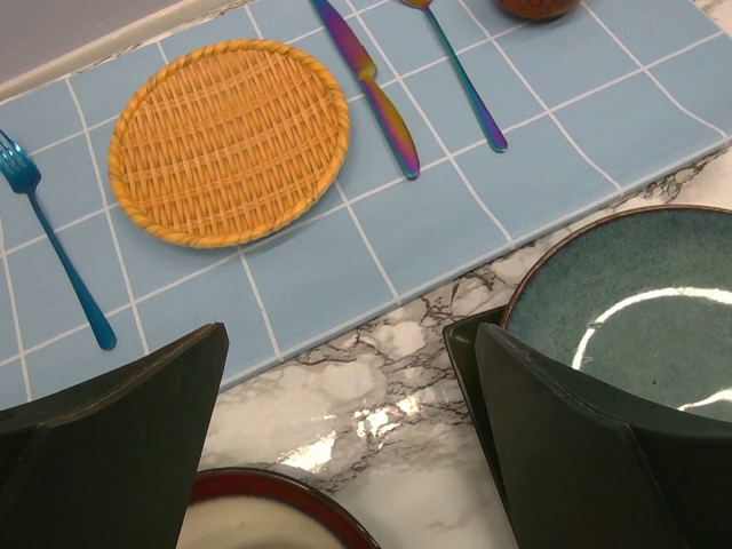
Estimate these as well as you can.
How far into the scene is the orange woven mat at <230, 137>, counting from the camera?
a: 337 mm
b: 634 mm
a: 337 mm
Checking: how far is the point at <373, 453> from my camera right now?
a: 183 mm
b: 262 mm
b: 262 mm
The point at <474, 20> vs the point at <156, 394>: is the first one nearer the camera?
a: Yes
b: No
b: No
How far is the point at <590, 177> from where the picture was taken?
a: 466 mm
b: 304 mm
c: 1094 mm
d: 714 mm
b: 304 mm
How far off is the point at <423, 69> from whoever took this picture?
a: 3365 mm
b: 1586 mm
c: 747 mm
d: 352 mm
d: 352 mm
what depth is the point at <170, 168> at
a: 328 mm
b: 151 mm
a: 328 mm
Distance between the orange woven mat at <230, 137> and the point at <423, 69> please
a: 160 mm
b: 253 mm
a: 160 mm
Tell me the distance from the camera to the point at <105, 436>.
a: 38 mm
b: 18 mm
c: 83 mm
c: 83 mm
